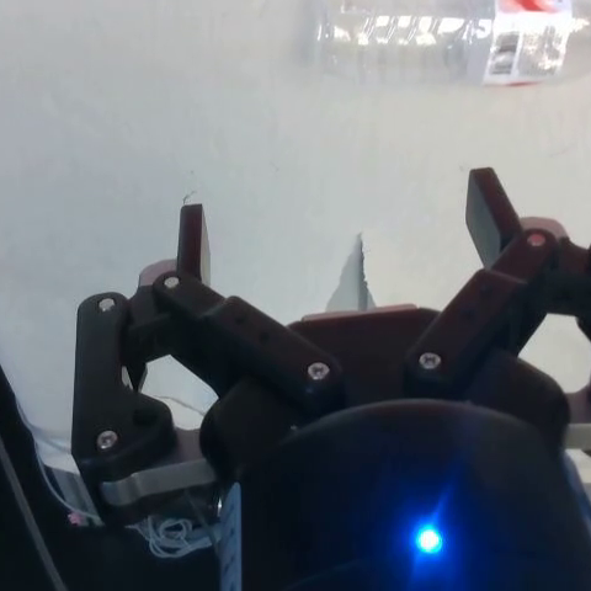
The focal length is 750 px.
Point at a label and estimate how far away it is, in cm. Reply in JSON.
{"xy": [532, 30], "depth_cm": 46.6}
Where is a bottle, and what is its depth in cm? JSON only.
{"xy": [377, 42], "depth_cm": 53.4}
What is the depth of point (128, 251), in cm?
67.9
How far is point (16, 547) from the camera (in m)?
1.079
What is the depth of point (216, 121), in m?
0.581
